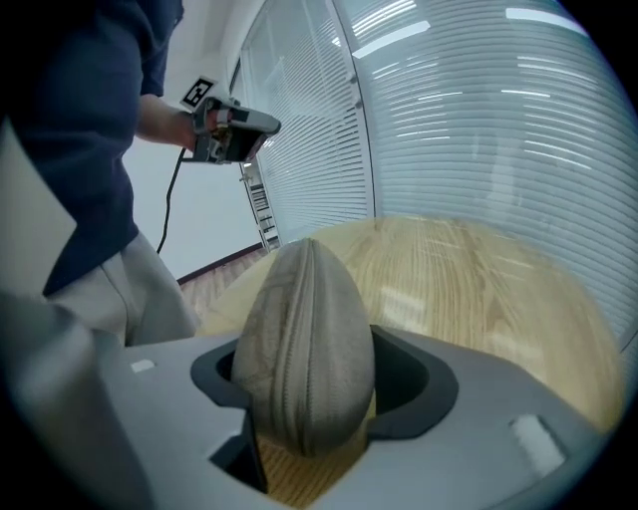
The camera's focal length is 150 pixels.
Guess how far pixel column 200, row 288 is from the lens. [m] 1.49
Guess how far pixel column 229, row 149 is from the lens. [m] 0.24
Guess how far pixel column 391, row 185 is from the lens. [m] 0.45
Guess how far pixel column 181, row 283 is from the lens. [m] 1.67
Guess how far pixel column 236, row 256 is from the lens. [m] 2.01
Guess how far pixel column 303, row 137 is from the lens. [m] 0.66
Pixel column 181, row 283 and pixel column 236, row 256: distance? [m] 0.91
